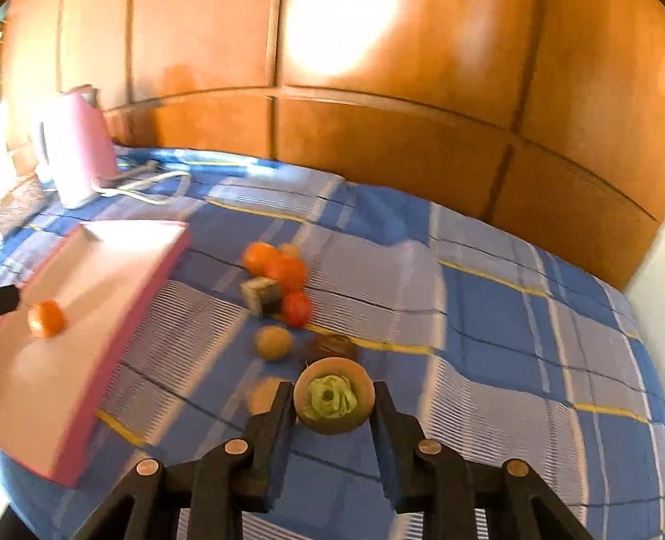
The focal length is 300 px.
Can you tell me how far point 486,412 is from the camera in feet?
0.65

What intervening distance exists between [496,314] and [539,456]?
16.2 cm

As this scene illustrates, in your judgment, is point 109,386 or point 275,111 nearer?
point 109,386

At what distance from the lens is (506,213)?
17.47 inches

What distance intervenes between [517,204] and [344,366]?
47.1cm

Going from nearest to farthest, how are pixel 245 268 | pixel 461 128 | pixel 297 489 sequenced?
pixel 297 489, pixel 245 268, pixel 461 128

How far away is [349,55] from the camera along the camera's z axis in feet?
1.23

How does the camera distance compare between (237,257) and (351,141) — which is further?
(351,141)

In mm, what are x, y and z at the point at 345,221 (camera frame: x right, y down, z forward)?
(17, -64, 387)

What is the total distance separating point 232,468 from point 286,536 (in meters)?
0.11

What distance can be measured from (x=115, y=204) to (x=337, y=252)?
40.0cm

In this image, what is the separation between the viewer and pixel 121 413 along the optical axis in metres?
0.16

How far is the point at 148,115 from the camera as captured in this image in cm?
50.3

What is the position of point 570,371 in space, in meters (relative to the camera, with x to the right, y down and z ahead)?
(0.260, 0.099, 0.233)

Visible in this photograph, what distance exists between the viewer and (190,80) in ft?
1.47

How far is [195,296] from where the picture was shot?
26.8 centimetres

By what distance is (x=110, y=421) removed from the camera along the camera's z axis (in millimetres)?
153
